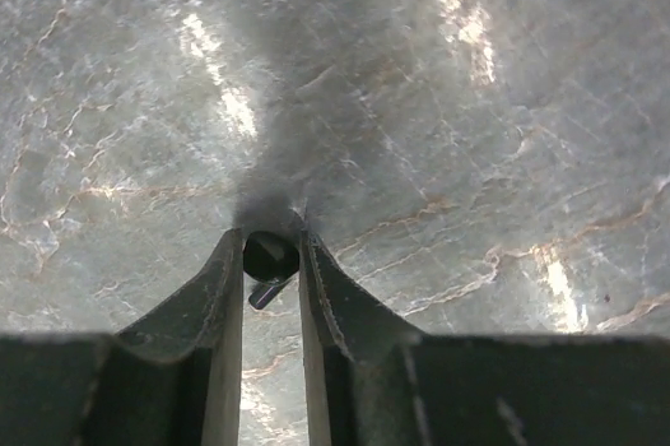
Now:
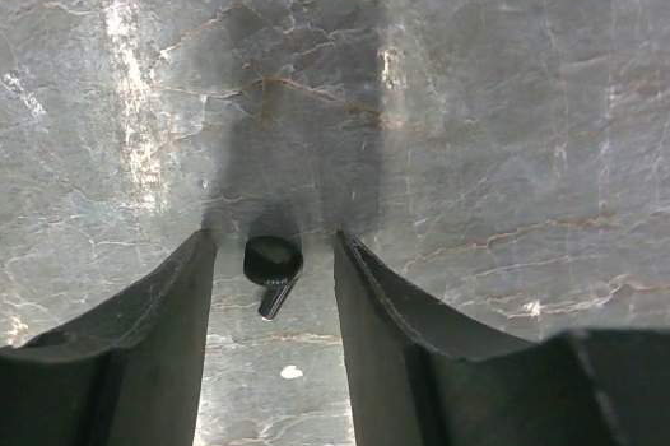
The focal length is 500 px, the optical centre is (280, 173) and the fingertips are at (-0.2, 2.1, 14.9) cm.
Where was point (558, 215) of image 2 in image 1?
[387, 216]
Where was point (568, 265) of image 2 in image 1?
[430, 255]
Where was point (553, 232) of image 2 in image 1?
[393, 232]
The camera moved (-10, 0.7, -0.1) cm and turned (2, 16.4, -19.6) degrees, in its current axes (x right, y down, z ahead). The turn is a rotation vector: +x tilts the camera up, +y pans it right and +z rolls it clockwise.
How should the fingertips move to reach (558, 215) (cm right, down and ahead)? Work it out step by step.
In image 1: (387, 216)
Lens distortion: small
Corrected for the turn = (387, 216) rotated by (-2, -16.4, 19.6) degrees = (222, 242)
Parallax in x = 222 - 558 = -336 px
Pixels from centre = 222 - 280 = -58 px
Depth = (focal length × move right - pixels from centre × move ahead) / parallax = (500 × (-10) - (-58) × (-0.1)) / (-336) = (-5000 - 5.8) / (-336) = -5005.8 / (-336) = 14.9 cm
Right of the camera = (x - centre x) × depth / focal length = (558 - 280) × 14.9 / 500 = 8.3 cm
Down from the camera = (y - centre y) × depth / focal length = (215 - 173) × 14.9 / 500 = 1.3 cm
From the fingertips = (right, down, depth) - fingertips = (8.3, 1.3, 14.9) - (-0.2, 2.1, 14.9) = (8.5, -0.8, 0.0) cm
Between the fingers? no
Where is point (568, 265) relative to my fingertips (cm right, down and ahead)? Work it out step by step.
In image 1: (430, 255)
Lens distortion: small
Corrected for the turn = (430, 255) rotated by (-2, -16.4, 19.6) degrees = (248, 290)
Parallax in x = 248 - 568 = -320 px
Pixels from centre = 248 - 280 = -32 px
Depth = (focal length × move right - pixels from centre × move ahead) / parallax = (500 × (-10) - (-32) × (-0.1)) / (-320) = (-5000 - 3.2) / (-320) = -5003.2 / (-320) = 15.6 cm
Right of the camera = (x - centre x) × depth / focal length = (568 - 280) × 15.6 / 500 = 9.0 cm
Down from the camera = (y - centre y) × depth / focal length = (265 - 173) × 15.6 / 500 = 2.9 cm
From the fingertips = (right, down, depth) - fingertips = (9.0, 2.9, 15.6) - (-0.2, 2.1, 14.9) = (9.2, 0.8, 0.7) cm
Between the fingers? no
